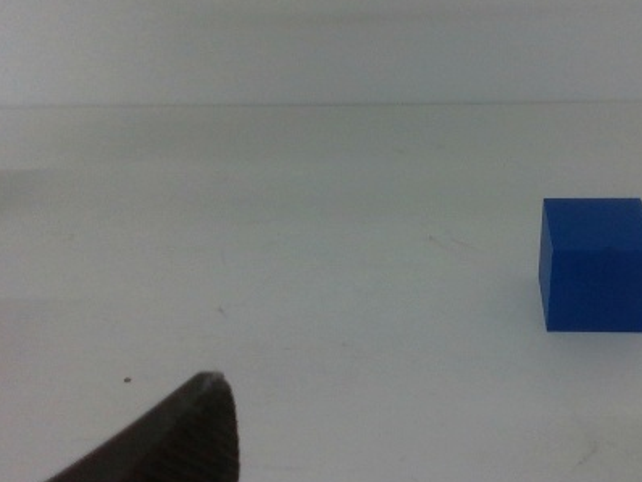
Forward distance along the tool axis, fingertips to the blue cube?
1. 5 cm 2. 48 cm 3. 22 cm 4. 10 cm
3
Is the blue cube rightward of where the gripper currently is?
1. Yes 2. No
1
